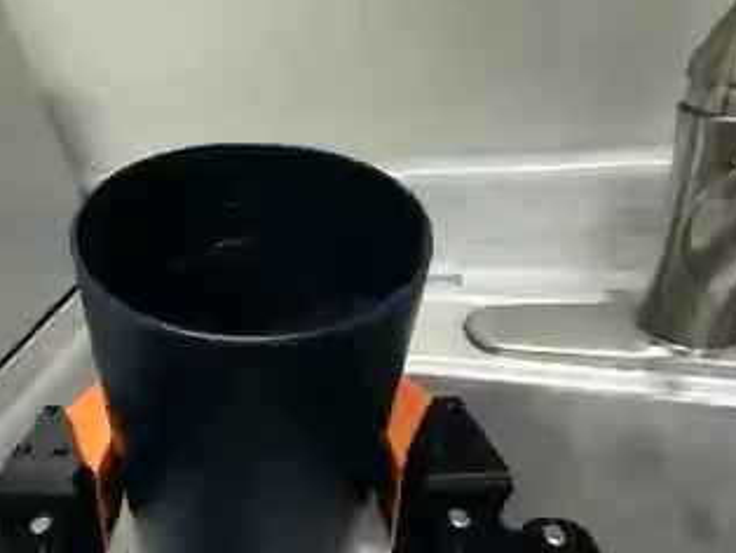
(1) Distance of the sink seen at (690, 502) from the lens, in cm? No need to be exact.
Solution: 41 cm
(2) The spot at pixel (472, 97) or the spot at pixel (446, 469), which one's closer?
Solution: the spot at pixel (446, 469)
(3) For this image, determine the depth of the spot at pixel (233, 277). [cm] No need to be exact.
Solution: 17 cm
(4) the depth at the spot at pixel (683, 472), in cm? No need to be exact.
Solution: 40 cm
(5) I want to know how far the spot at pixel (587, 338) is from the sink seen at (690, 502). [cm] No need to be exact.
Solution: 12 cm
